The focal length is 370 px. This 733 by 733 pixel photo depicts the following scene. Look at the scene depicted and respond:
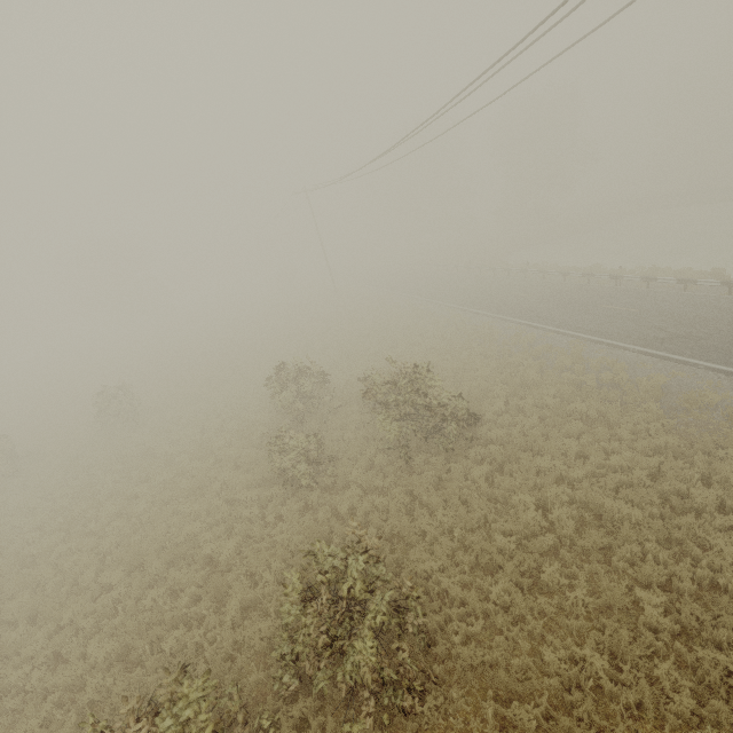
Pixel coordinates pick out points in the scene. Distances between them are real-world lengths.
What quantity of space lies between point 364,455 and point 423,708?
7493 mm

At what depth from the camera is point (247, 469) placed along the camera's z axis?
15227mm

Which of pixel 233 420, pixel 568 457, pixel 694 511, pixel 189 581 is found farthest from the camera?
pixel 233 420

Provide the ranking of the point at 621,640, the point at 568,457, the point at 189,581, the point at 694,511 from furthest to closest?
the point at 568,457, the point at 189,581, the point at 694,511, the point at 621,640

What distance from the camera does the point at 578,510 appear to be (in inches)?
381

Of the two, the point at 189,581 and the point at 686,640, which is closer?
the point at 686,640

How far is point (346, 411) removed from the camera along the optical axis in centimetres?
1736

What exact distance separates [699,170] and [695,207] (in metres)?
14.5

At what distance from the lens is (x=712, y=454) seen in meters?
10.1

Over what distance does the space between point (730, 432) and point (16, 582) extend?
22263 millimetres

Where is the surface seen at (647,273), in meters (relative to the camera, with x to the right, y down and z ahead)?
(18.76, -6.23, 24.45)

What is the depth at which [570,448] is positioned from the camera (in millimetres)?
11211

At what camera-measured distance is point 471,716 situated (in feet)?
21.2

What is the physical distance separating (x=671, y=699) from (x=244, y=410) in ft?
64.1

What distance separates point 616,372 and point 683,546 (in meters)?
8.21

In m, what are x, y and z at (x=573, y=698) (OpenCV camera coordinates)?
(3.50, 5.62, 6.21)

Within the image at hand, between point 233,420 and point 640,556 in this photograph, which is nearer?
point 640,556

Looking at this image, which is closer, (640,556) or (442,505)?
(640,556)

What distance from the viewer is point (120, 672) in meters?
8.62
